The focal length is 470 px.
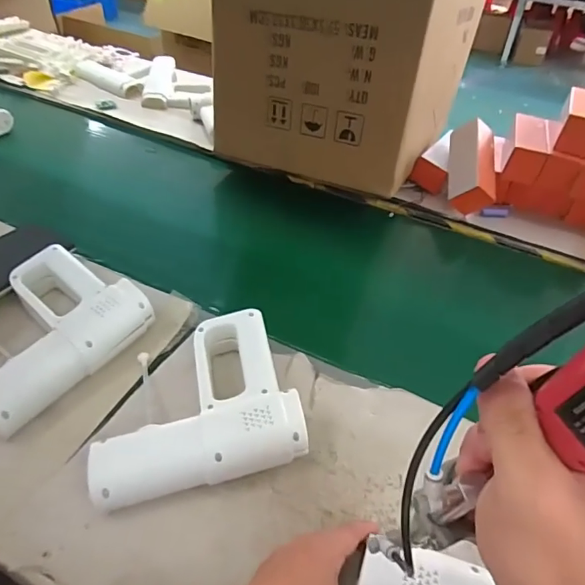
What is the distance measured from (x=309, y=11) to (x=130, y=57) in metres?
0.904

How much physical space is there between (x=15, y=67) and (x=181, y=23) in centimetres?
80.0

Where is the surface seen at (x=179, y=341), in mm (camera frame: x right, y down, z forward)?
(-147, 64, 610)

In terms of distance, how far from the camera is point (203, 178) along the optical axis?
1.000 m

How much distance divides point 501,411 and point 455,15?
83.9 centimetres

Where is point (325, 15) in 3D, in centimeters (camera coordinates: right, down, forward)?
(5.2, -42.9, 71.4)

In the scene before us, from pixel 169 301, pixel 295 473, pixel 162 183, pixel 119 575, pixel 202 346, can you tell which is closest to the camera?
pixel 119 575

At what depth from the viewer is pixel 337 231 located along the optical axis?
3.182 ft

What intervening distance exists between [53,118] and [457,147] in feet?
3.008

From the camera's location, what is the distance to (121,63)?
4.376 feet

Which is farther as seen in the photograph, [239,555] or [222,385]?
[222,385]

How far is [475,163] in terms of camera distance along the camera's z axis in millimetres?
852

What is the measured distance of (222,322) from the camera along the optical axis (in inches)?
22.21

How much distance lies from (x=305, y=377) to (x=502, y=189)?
60.4 centimetres

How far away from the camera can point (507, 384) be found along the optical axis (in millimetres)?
203

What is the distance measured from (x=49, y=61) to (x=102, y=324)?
3.623ft

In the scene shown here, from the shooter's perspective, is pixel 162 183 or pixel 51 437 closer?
pixel 51 437

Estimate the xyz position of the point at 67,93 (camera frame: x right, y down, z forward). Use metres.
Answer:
(-0.575, -0.510, 1.179)

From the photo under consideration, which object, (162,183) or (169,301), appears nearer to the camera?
(169,301)

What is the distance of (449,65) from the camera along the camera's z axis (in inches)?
35.30

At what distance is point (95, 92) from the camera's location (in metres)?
1.182

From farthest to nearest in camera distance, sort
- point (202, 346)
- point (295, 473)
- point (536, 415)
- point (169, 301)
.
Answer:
point (169, 301)
point (202, 346)
point (295, 473)
point (536, 415)

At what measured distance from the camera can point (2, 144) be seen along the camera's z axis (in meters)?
1.024
